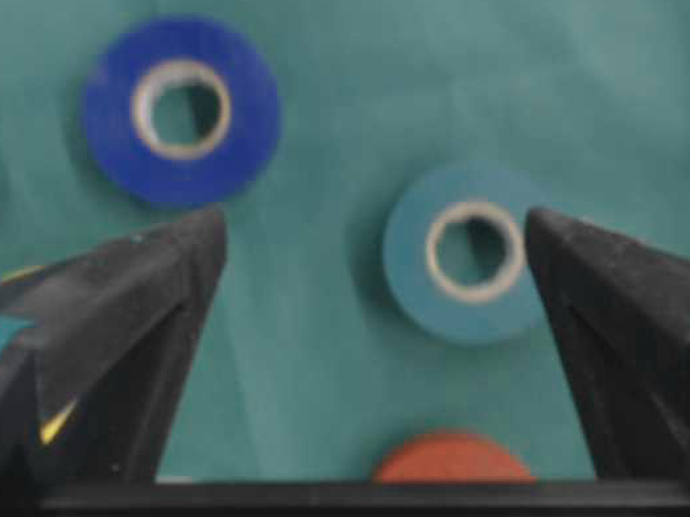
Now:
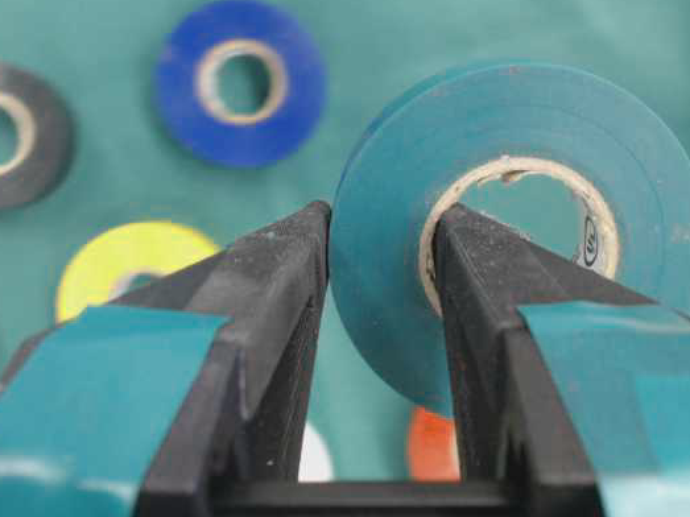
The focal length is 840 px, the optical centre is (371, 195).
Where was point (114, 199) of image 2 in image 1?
[26, 242]
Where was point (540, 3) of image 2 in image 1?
[522, 35]
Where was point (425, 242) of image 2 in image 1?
moved
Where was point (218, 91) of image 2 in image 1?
[152, 121]
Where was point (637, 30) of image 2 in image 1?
[631, 69]
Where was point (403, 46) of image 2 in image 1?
[367, 78]
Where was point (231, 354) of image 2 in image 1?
on the gripper
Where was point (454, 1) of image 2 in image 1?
[427, 30]
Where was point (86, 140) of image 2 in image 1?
out of view
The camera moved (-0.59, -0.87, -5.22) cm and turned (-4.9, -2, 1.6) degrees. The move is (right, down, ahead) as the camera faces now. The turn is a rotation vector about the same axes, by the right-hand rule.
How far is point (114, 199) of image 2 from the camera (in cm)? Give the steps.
Match in image 1: (26, 242)
Lens distortion: small
With the camera's turn undone = (26, 242) rotated by (4.9, 2, -1.6) degrees = (61, 179)
Shift in x = 61 − 114 = -53 px
Pixels from centre = 61 − 371 = -310 px
Depth = (focal length × move right − pixels from centre × move ahead) ÷ shift = (840 × (-0.59) − (-310) × (-5.22)) ÷ (-53) = (-495.6 − 1618.2) ÷ (-53) = -2113.8 ÷ (-53) = 39.9 cm
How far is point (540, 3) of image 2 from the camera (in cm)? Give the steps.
Match in image 1: (522, 35)
Lens distortion: small
With the camera's turn undone = (522, 35) rotated by (4.9, 2, -1.6) degrees = (550, -47)
Shift in y = -47 − 3 = -50 px
Pixels from centre = -47 − 195 = -242 px
Depth = (focal length × move down − pixels from centre × move ahead) ÷ shift = (840 × (-0.87) − (-242) × (-5.22)) ÷ (-50) = (-730.8 − 1263.24) ÷ (-50) = -1994.04 ÷ (-50) = 39.9 cm
